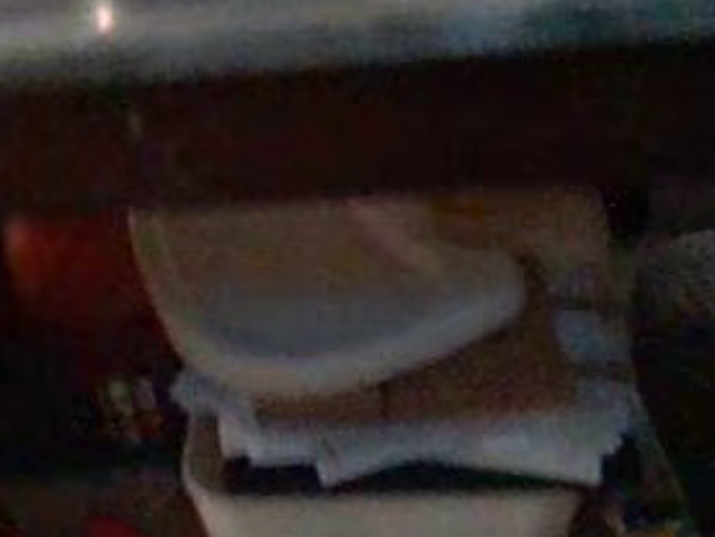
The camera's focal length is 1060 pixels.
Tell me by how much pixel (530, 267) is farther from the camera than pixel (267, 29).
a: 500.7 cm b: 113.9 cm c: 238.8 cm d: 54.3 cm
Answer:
d
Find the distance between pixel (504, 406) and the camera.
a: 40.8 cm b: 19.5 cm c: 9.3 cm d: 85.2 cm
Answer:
d
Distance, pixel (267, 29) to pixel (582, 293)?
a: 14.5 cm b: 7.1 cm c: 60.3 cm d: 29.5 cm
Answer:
c
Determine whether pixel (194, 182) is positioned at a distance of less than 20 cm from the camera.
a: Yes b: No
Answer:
b
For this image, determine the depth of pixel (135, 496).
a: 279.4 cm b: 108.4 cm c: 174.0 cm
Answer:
b
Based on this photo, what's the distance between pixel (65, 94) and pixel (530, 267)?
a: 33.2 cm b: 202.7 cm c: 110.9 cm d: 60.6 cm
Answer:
d
